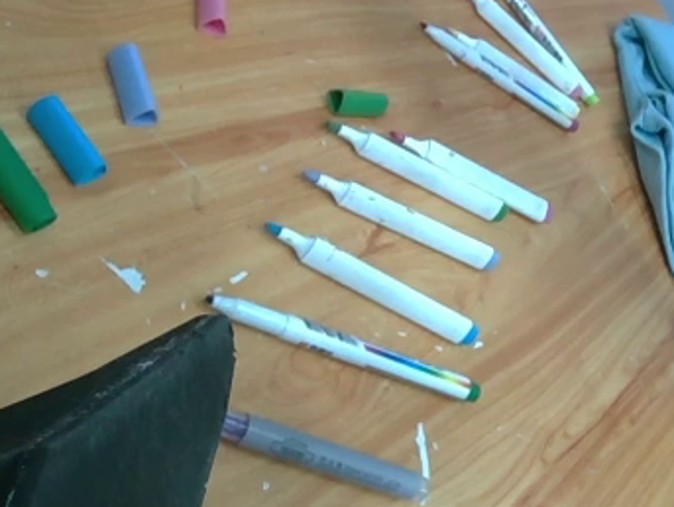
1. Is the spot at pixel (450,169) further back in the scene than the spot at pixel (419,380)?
Yes.
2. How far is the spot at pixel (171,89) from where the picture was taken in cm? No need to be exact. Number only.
32
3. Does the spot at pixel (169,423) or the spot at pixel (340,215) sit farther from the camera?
spot at pixel (340,215)
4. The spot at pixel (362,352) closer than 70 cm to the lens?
Yes.
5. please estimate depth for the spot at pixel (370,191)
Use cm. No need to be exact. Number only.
35
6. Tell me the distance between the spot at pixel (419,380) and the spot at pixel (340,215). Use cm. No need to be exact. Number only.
8
